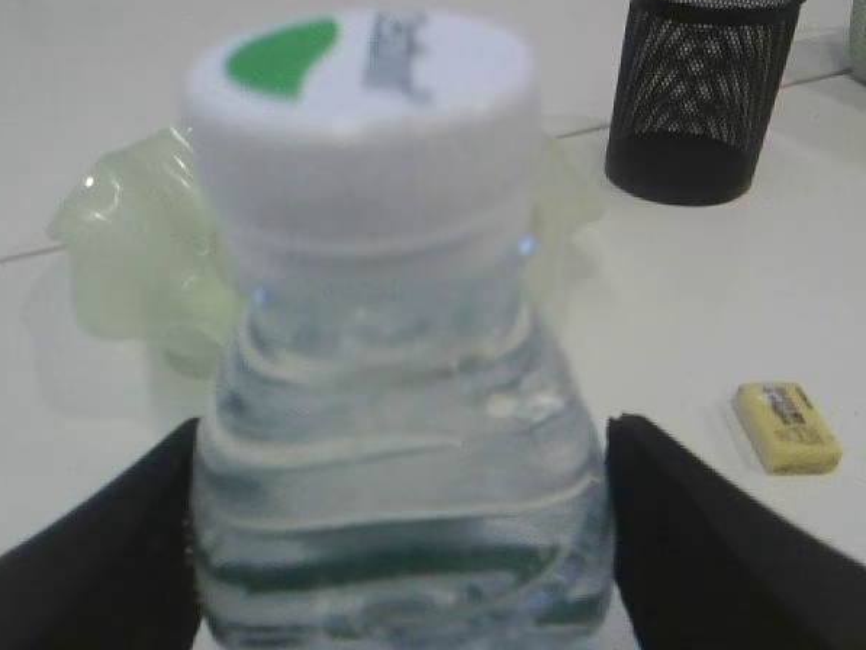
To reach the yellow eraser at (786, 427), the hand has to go right.
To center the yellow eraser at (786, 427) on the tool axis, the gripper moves 12.5 cm right and 6.0 cm down.
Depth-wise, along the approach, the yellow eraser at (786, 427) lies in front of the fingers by 10.6 cm.
